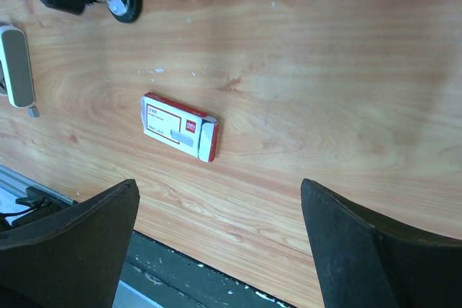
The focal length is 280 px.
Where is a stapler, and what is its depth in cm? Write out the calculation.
Location: (10, 64)
Edges: (3, 21), (16, 107)
Apparent size = sqrt((16 - 3)**2 + (107 - 21)**2) = 87 px
True size ~ 10.7 cm
Depth = focal length * true size / apparent size = 280 * 10.7 / 87 = 34.4 cm
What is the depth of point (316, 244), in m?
0.124
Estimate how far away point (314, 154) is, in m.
0.196
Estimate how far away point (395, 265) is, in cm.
6.7
